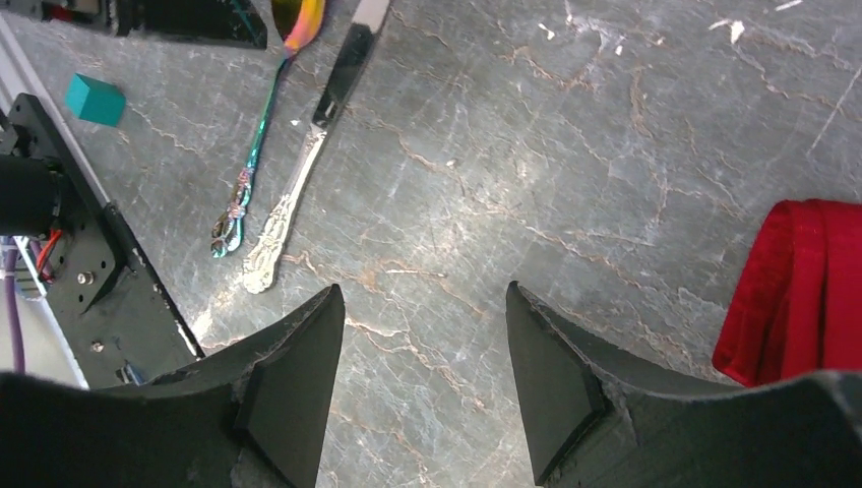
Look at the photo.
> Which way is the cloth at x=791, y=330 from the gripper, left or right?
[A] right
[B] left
A
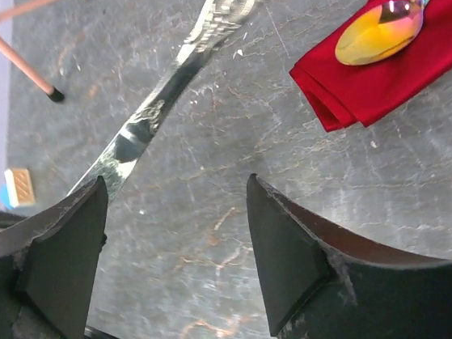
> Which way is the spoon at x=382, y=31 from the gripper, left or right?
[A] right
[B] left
A
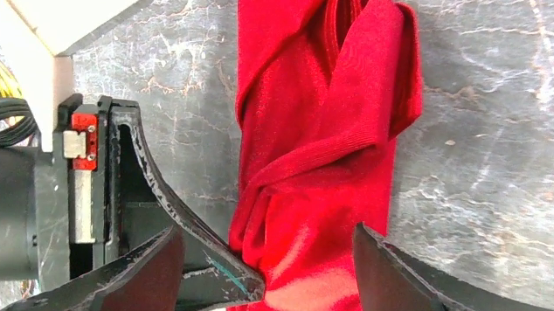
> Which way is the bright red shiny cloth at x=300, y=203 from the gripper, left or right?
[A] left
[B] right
B
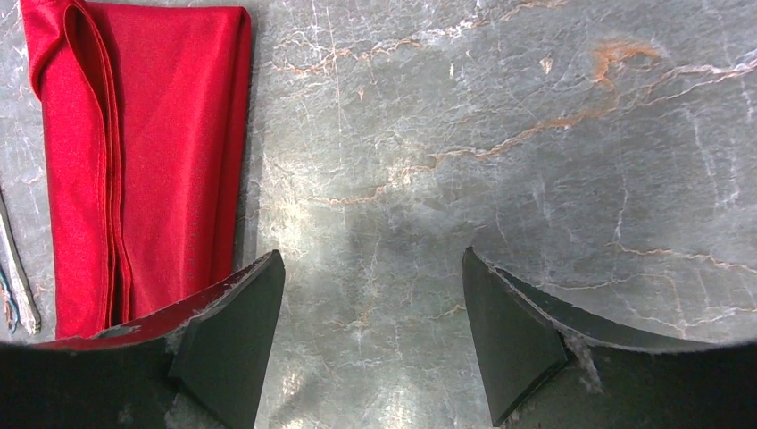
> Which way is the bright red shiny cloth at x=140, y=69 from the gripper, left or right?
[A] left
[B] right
A
